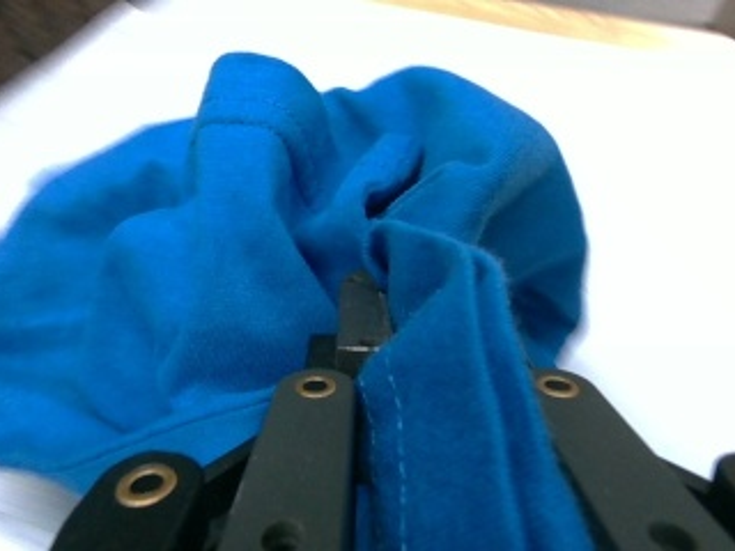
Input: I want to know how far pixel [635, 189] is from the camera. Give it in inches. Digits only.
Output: 9.6
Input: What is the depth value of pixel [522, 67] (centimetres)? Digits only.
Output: 30.6
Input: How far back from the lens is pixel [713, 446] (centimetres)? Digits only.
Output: 16.7
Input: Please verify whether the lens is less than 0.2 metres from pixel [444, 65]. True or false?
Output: false
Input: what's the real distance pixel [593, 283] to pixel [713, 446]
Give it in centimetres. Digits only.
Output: 7.1
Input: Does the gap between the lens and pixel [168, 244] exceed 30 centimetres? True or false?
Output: false
